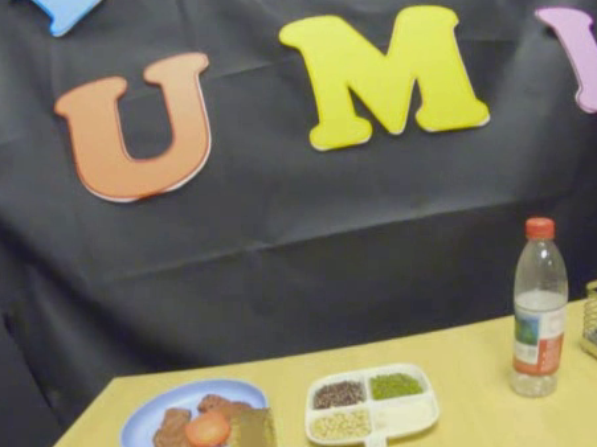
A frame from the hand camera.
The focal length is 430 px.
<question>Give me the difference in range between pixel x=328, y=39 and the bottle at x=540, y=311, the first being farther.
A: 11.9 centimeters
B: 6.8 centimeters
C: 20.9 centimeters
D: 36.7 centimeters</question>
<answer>D</answer>
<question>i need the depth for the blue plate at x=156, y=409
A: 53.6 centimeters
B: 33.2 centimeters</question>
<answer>A</answer>
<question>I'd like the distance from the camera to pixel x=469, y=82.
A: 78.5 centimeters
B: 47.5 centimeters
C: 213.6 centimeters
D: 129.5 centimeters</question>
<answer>A</answer>
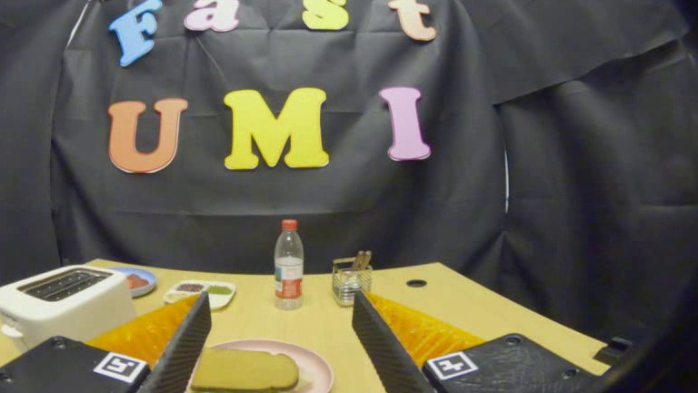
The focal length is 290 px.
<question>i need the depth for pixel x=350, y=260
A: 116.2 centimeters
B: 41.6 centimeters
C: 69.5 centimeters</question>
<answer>C</answer>
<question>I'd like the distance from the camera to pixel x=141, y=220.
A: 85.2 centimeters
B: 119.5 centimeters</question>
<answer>A</answer>
